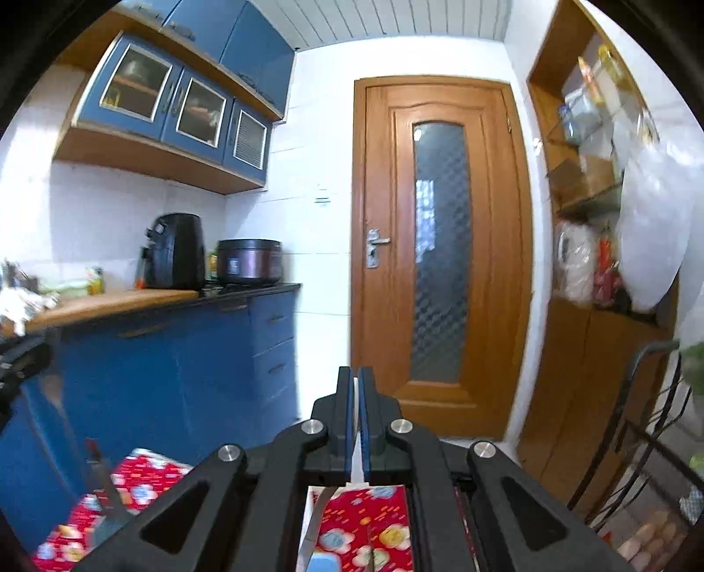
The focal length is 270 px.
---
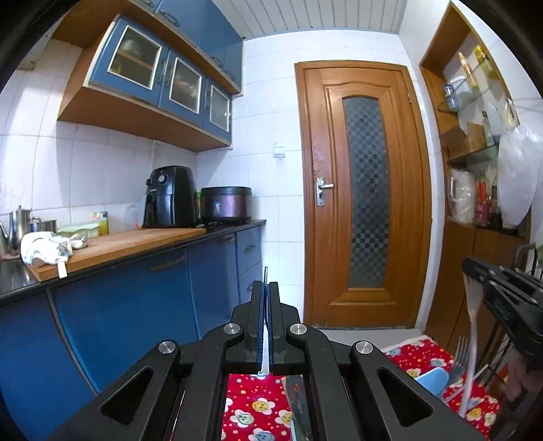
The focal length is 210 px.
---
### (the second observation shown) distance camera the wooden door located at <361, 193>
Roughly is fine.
The wooden door located at <361, 193> appears at a camera distance of 121 cm.

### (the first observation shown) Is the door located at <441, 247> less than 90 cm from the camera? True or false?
False.

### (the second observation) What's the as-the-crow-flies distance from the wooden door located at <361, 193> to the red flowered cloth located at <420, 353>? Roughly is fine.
distance from the wooden door located at <361, 193> to the red flowered cloth located at <420, 353> is roughly 106 cm

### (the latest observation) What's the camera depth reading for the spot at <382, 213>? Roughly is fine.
The spot at <382, 213> lies at roughly 119 cm from the camera.

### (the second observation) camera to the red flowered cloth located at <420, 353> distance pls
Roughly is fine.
The estimated depth of the red flowered cloth located at <420, 353> from the camera is 32 cm.

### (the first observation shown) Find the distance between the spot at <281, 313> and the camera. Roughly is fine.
The distance from the camera to the spot at <281, 313> comes out to 124 cm.

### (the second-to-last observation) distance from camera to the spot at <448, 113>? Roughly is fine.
The range from the camera to the spot at <448, 113> is 105 cm.

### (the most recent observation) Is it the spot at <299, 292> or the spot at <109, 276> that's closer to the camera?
Out of the spot at <299, 292> and the spot at <109, 276>, closest to the camera is the spot at <109, 276>.

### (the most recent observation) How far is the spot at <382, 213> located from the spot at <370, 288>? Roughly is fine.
Straight-line distance, the spot at <382, 213> to the spot at <370, 288>: 51 cm.

